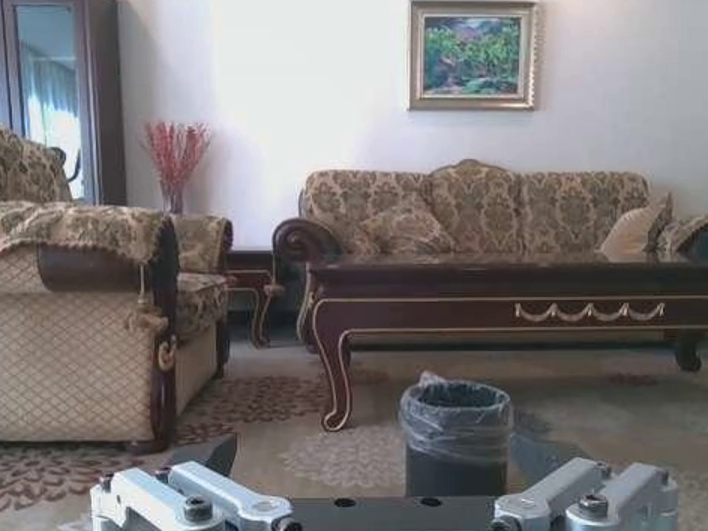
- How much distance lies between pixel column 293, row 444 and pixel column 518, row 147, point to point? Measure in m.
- 2.771 m or so.
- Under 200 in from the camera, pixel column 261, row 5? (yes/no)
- yes
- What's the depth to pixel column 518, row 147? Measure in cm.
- That's 381.4 cm.
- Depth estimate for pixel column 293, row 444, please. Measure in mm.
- Roughly 1660 mm.
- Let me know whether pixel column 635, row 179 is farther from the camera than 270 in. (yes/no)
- no
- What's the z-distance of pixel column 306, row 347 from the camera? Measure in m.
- Roughly 2.959 m.
